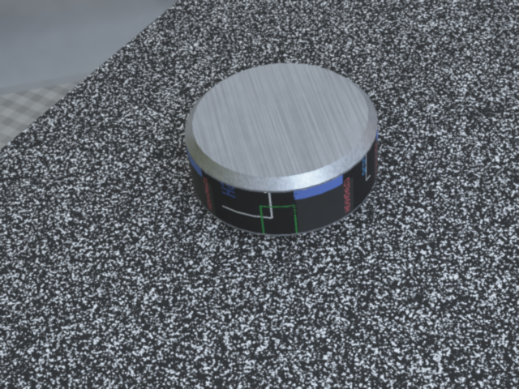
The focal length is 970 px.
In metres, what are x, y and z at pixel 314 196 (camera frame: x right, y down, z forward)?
(0.023, 0.001, 0.400)

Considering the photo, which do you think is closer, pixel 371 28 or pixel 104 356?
pixel 104 356

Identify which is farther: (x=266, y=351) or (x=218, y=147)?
(x=218, y=147)

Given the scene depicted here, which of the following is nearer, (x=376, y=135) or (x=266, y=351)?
(x=266, y=351)

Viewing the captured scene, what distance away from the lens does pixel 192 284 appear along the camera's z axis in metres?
0.404

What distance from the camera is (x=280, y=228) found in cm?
41.0

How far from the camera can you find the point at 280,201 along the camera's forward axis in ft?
1.308

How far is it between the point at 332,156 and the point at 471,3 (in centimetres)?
18.0

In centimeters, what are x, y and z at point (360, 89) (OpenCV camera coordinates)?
(4.5, -4.7, 43.3)

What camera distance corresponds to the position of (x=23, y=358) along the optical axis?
0.384 m

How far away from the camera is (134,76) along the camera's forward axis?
0.510m

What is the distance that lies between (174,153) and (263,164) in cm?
7.6

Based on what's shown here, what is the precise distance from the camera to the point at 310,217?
1.337 feet

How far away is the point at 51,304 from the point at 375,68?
0.677 ft

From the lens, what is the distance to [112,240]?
426 millimetres

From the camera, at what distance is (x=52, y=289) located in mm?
408

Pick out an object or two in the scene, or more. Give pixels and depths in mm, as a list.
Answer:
- can [283,148]: 407 mm

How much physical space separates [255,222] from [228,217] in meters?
0.014
